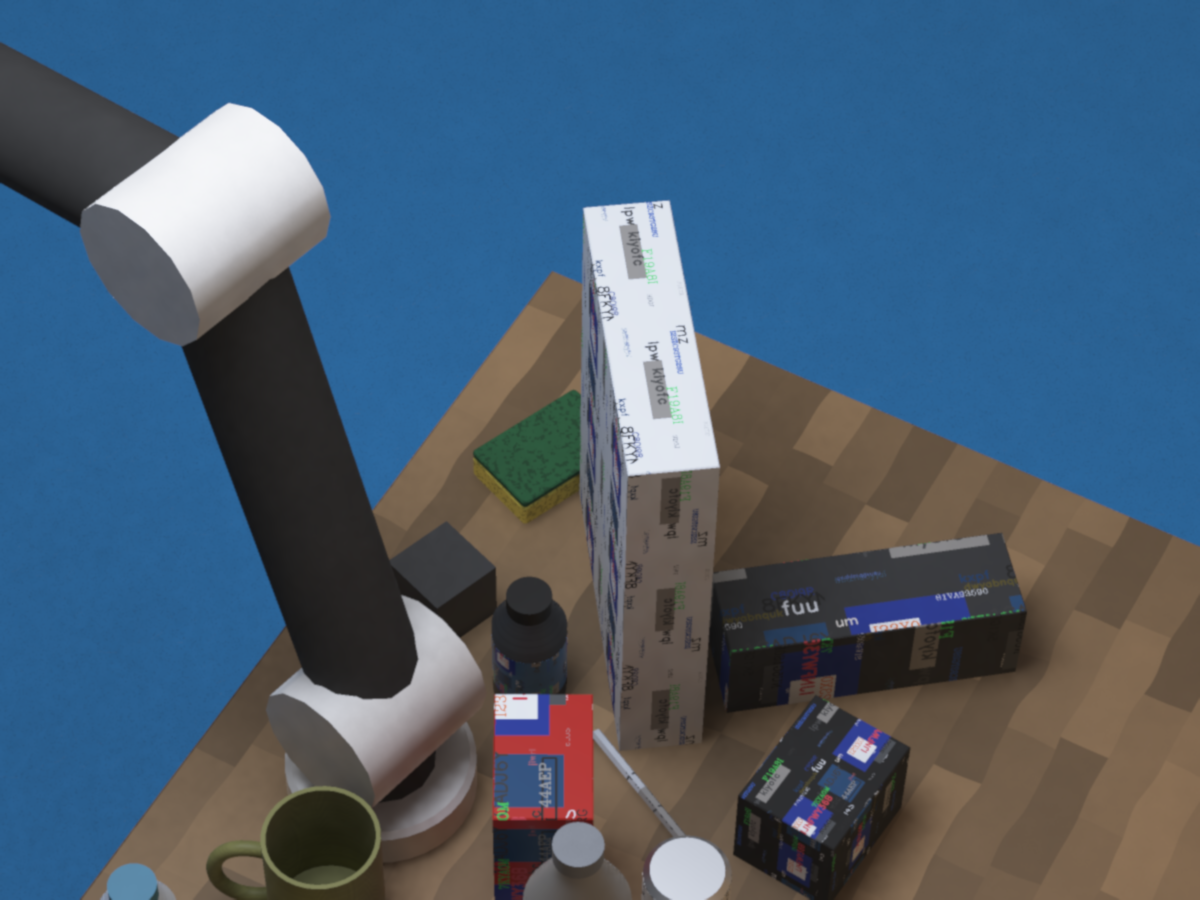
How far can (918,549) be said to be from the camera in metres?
2.211

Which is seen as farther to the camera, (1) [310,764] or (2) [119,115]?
(1) [310,764]

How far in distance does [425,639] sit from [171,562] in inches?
45.66

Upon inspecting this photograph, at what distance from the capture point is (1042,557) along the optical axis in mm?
2297

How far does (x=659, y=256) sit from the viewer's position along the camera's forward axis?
206.8 cm

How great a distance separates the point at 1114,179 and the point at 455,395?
751mm

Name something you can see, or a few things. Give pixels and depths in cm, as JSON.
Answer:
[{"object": "block", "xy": [448, 578], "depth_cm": 221.6}, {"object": "box", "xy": [646, 474], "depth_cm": 196.3}]

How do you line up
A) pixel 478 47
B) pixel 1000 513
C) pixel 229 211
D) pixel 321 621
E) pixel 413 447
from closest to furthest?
pixel 229 211 < pixel 321 621 < pixel 1000 513 < pixel 413 447 < pixel 478 47

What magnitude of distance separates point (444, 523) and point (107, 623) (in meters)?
0.982

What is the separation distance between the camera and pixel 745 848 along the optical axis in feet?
6.986

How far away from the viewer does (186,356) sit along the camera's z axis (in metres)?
1.901

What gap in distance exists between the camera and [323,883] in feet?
6.969

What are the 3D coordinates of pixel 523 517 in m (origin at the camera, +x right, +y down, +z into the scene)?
(-0.053, 0.047, 2.301)

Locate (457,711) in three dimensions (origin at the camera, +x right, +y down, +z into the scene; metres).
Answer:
(-0.089, 0.164, 2.089)

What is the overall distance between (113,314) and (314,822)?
138.6 cm

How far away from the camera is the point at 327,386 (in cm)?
193.8

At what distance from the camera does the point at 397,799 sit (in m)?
2.127

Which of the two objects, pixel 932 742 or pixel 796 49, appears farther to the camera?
pixel 796 49
